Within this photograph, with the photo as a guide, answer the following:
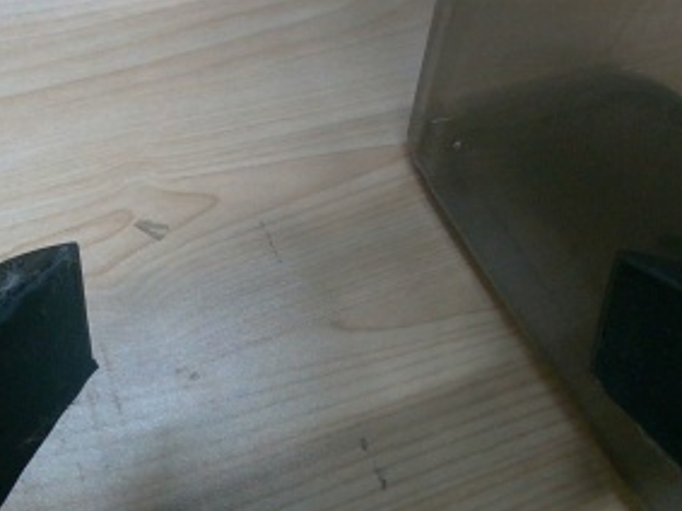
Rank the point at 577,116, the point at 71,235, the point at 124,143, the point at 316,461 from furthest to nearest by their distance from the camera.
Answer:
the point at 124,143 → the point at 71,235 → the point at 316,461 → the point at 577,116

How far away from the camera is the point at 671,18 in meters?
0.080

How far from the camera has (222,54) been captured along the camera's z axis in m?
0.192

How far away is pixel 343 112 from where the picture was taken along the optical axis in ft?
0.606

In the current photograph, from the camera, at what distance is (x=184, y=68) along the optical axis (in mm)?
185

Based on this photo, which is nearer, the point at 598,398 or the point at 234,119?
the point at 598,398

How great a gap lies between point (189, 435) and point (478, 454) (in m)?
0.069

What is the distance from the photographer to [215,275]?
14.3cm

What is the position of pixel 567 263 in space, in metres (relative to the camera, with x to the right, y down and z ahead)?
(0.047, 0.002, 0.115)

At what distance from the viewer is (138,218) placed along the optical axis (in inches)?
5.86

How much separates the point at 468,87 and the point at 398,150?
0.167 ft

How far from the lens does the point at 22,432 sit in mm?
67

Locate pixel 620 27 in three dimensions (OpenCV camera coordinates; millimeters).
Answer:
(44, -36, 87)

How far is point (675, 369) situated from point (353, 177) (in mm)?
110

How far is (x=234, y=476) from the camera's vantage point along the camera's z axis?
0.118 meters

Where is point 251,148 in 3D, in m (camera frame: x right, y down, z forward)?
(-0.030, -0.035, 0.170)

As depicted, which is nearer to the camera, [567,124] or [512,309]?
[567,124]

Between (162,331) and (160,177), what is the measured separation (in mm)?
52

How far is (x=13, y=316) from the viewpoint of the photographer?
65mm

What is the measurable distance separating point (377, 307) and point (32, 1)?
180 millimetres

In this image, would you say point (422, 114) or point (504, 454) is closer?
point (504, 454)

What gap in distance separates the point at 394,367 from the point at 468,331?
0.024 m

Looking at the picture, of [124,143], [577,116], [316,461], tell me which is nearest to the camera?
[577,116]
